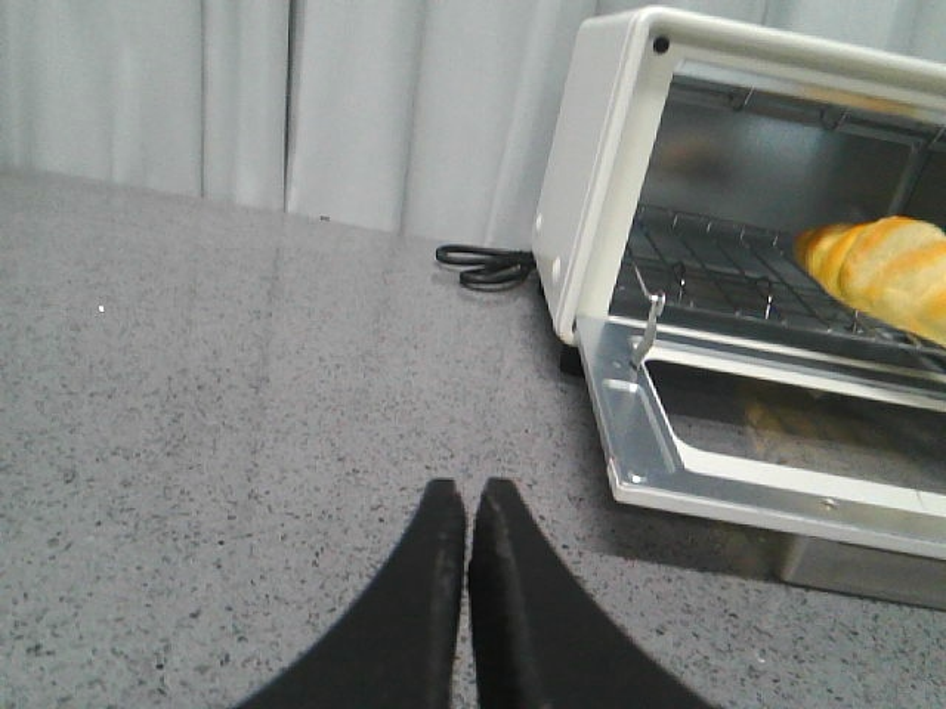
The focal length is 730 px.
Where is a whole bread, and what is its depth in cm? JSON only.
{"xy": [881, 266], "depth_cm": 38.0}
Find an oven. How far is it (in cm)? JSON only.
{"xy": [770, 377], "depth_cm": 38.4}
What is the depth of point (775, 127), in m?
0.556
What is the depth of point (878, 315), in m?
0.382
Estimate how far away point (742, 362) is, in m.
0.395
